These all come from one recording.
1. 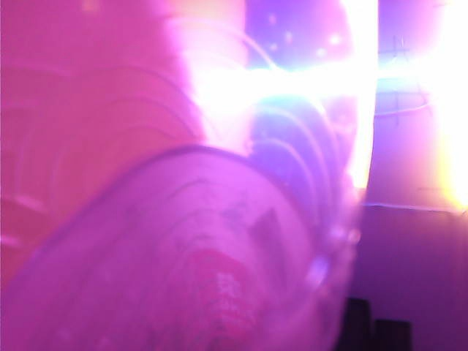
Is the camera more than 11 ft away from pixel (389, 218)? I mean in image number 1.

no

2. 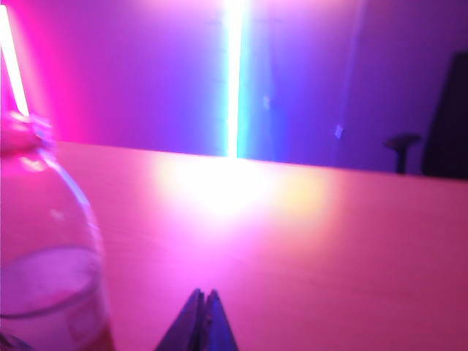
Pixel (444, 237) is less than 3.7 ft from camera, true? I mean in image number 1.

no

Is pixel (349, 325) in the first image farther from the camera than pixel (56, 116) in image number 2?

no

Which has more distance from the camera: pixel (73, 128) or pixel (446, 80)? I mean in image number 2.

pixel (73, 128)

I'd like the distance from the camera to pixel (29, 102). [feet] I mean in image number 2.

7.7 ft

